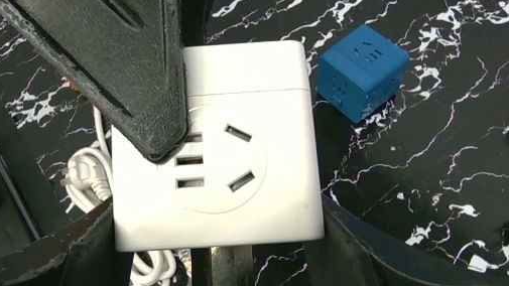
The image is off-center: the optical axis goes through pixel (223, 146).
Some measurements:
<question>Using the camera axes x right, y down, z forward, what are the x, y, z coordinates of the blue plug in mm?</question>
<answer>(126, -68, 357)</answer>
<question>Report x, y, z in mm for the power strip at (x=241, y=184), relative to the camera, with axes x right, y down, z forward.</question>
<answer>(5, 11, 110)</answer>
